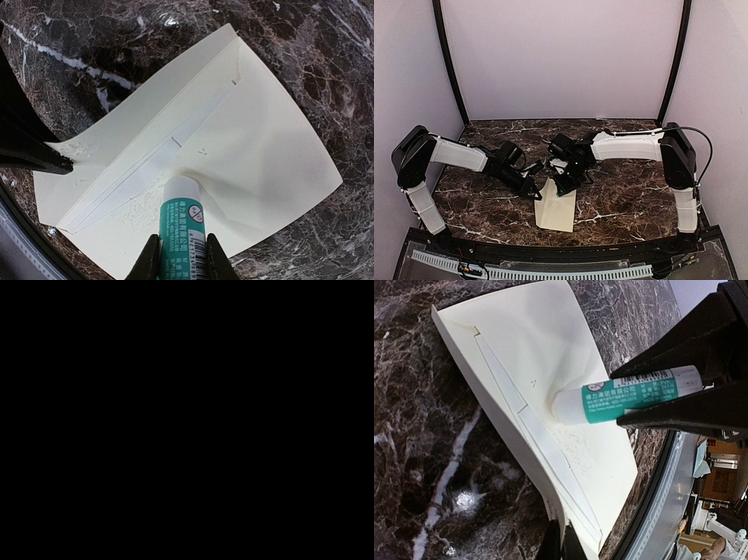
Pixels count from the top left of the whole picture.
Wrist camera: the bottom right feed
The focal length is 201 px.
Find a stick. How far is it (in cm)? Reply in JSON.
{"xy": [626, 395], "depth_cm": 9.7}
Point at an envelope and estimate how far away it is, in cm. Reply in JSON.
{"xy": [543, 350], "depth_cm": 11.9}
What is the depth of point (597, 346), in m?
0.16
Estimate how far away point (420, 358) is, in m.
0.07
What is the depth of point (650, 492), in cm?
27.2
